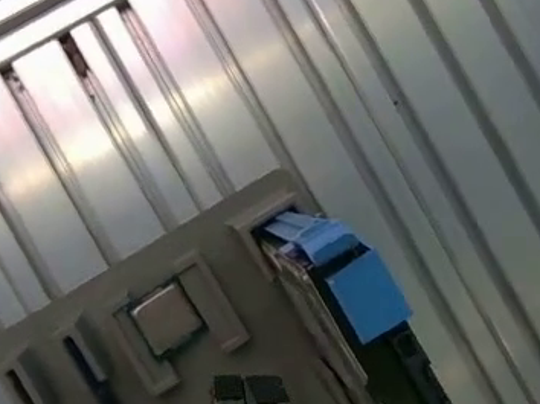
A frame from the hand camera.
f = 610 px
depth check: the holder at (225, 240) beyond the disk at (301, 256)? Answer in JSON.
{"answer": true}
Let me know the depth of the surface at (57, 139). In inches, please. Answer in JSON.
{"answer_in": 13.8}
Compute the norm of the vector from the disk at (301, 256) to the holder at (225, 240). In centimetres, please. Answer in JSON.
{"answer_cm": 13.6}
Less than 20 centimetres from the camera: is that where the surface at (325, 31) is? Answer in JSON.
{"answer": false}
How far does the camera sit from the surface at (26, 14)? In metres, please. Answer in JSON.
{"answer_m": 0.347}
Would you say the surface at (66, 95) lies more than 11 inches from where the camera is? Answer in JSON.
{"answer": true}
